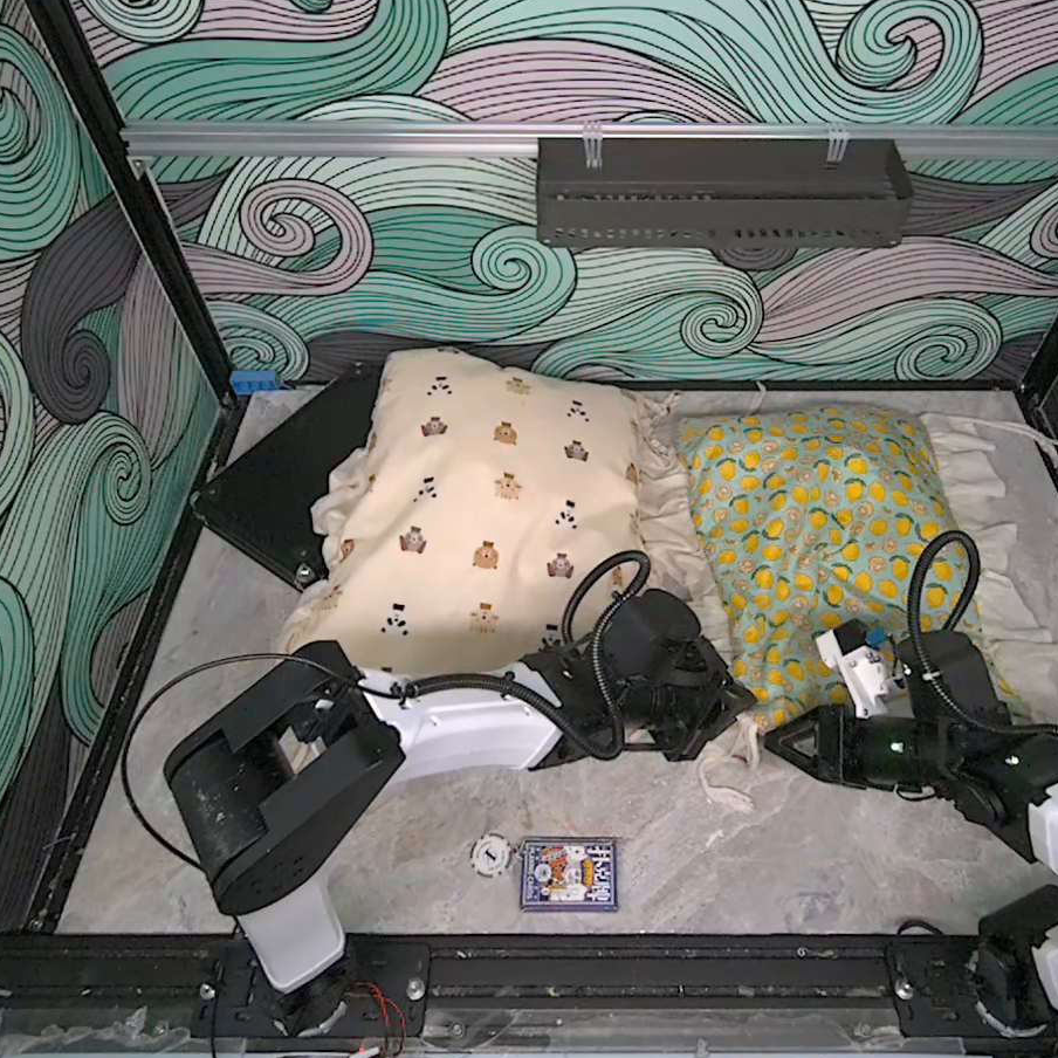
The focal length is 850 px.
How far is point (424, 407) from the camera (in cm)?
100.0
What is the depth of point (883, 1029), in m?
0.74
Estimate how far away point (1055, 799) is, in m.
0.58
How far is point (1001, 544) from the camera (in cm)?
102.4
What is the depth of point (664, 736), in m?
0.78
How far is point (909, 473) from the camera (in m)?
1.02
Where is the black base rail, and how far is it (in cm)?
(390, 970), 75.5 cm
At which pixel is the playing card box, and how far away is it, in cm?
(555, 873), 79.9 cm
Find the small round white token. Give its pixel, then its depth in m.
(489, 854), 0.824 m
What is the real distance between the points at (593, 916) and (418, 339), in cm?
77.8
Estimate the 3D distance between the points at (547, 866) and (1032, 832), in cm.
42.7
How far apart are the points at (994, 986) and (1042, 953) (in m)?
0.07
